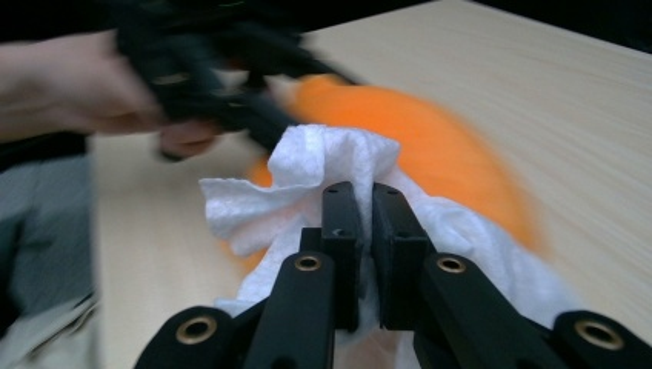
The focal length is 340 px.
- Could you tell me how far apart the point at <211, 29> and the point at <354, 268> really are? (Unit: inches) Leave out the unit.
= 6.3
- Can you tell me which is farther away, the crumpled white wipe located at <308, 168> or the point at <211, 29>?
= point at <211, 29>
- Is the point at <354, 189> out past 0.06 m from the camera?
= yes
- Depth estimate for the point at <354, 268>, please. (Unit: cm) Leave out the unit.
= 7.3
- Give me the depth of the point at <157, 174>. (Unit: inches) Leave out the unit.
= 11.2
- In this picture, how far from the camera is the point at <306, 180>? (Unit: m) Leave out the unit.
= 0.104
